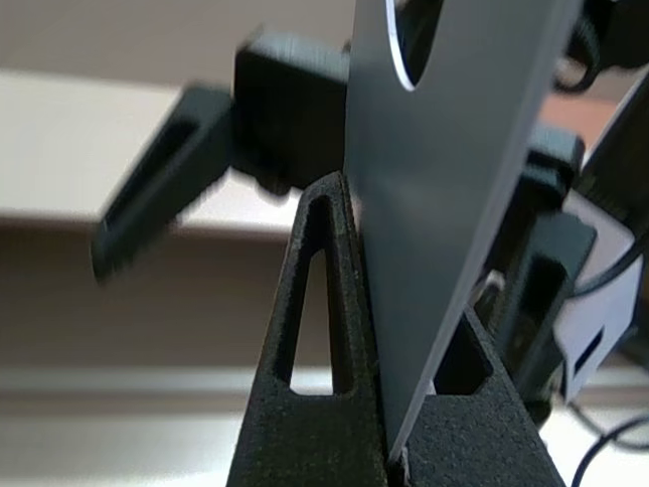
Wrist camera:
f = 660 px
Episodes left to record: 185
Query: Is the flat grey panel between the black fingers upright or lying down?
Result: Upright
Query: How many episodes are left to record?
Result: 185 episodes
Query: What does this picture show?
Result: A close view of black gripper fingers around a flat grey panel with a rounded cutout, with blurry dark mechanical parts and cables behind.
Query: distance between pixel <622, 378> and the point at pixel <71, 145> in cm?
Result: 121
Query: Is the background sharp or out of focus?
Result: Out of focus
